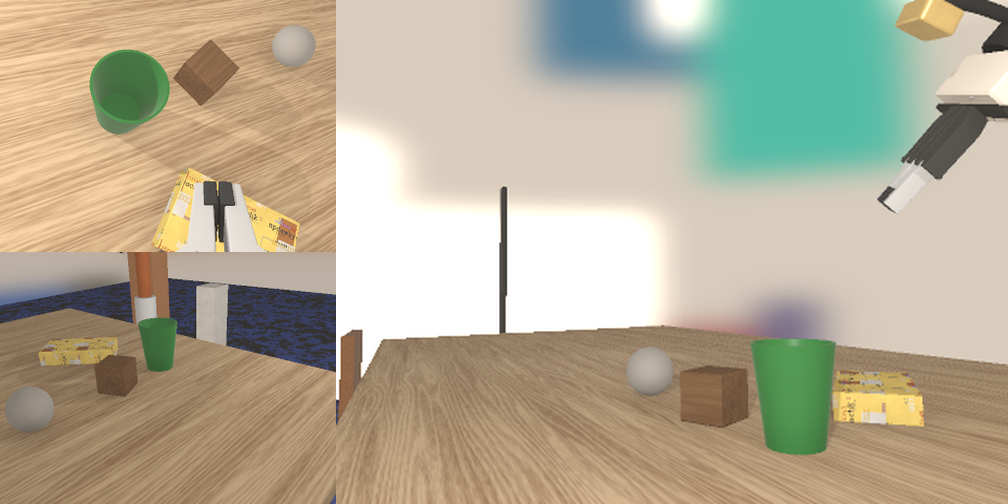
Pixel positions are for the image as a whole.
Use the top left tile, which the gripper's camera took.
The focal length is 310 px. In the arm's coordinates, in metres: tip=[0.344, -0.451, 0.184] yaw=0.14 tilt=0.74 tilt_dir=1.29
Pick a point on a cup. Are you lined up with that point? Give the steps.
Cup: at (127, 90)
Spot straight below the gripper: (136, 208)
Error right in the picture ≈ -0.029 m
Error up in the picture ≈ 0.144 m
Picture right, in the arm's axes = (cos(yaw), sin(yaw)) = (cos(0.14), sin(0.14)) = (0.990, 0.140)
Picture up, in the arm's axes = (-sin(yaw), cos(yaw)) = (-0.140, 0.990)
Move = error right * picture right + error up * picture up = -0.029 * (0.990, 0.140) + 0.144 * (-0.140, 0.990) = (-0.049, 0.138) m
New position = tip + move = (0.344, -0.451) + (-0.049, 0.138) = (0.295, -0.313) m
Length of the move = sqrt((-0.049)^2 + 0.138^2) = 0.146 m
Lined up (within 0.02 m)? 0.146 >= 0.02, so no
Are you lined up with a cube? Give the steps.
Cube: at (206, 72)
Spot straight below the gripper: (136, 208)
Error right in the picture ≈ 0.065 m
Error up in the picture ≈ 0.171 m
Picture right, in the arm's axes = (cos(yaw), sin(yaw)) = (cos(0.14), sin(0.14)) = (0.990, 0.140)
Picture up, in the arm's axes = (-sin(yaw), cos(yaw)) = (-0.140, 0.990)
Move = error right * picture right + error up * picture up = 0.065 * (0.990, 0.140) + 0.171 * (-0.140, 0.990) = (0.040, 0.178) m
New position = tip + move = (0.344, -0.451) + (0.040, 0.178) = (0.384, -0.273) m
Length of the move = sqrt(0.040^2 + 0.178^2) = 0.182 m
Lined up (within 0.02 m)? 0.182 >= 0.02, so no
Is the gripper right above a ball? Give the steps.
Ball: at (294, 45)
Spot straight below the gripper: (136, 208)
Error right in the picture ≈ 0.215 m
Error up in the picture ≈ 0.247 m
Picture right, in the arm's axes = (cos(yaw), sin(yaw)) = (cos(0.14), sin(0.14)) = (0.990, 0.140)
Picture up, in the arm's axes = (-sin(yaw), cos(yaw)) = (-0.140, 0.990)
Move = error right * picture right + error up * picture up = 0.215 * (0.990, 0.140) + 0.247 * (-0.140, 0.990) = (0.178, 0.275) m
New position = tip + move = (0.344, -0.451) + (0.178, 0.275) = (0.522, -0.176) m
Length of the move = sqrt(0.178^2 + 0.275^2) = 0.328 m
Lined up (within 0.02 m)? 0.328 >= 0.02, so no
